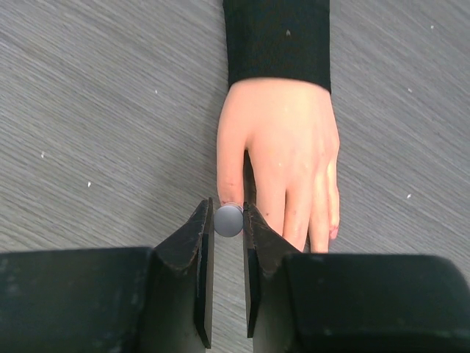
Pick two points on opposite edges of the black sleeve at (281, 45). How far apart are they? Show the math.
True span ≈ 6.8 cm
Opposite edges: (227, 45), (329, 45)
Span in pixels = 329 − 227 = 102 px
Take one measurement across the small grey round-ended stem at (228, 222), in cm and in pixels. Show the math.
True span ≈ 1.6 cm
Opposite edges: (228, 204), (228, 237)
Span in pixels = 237 − 204 = 33 px
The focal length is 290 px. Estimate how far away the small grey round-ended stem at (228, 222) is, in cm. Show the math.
Depth = focal length × true span ÷ span in pixels = 290 × 1.6 ÷ 33 = 14.1 cm
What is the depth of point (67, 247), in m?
0.186
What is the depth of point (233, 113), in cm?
17.8
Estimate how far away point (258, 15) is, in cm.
17.4
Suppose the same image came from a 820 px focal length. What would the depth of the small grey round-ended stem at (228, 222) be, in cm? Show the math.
Depth = focal length × true span ÷ span in pixels = 820 × 1.6 ÷ 33 = 39.8 cm
